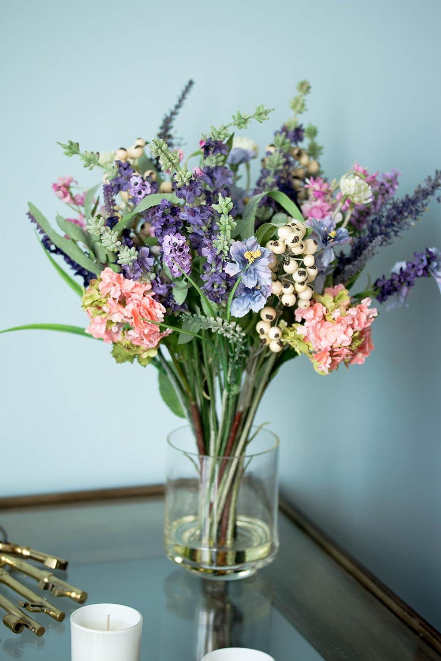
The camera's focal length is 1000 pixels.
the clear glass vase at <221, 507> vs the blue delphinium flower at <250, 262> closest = the blue delphinium flower
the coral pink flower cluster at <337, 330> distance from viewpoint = 107.1 cm
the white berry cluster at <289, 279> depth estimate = 107.5 cm
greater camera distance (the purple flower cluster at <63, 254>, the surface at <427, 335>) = the surface at <427, 335>
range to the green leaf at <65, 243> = 113.9 cm
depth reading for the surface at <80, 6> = 136.2 cm
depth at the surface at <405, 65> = 149.9 cm
